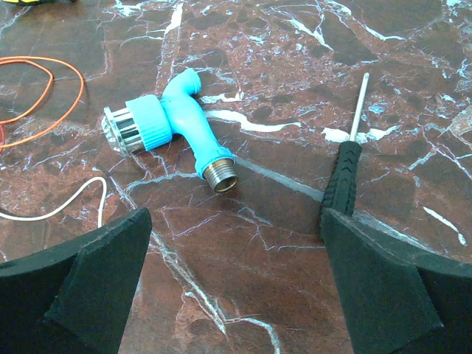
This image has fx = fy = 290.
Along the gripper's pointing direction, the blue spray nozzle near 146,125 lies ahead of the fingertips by 72 millimetres.
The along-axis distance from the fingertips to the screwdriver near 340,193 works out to 30 millimetres.
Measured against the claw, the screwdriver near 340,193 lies right.
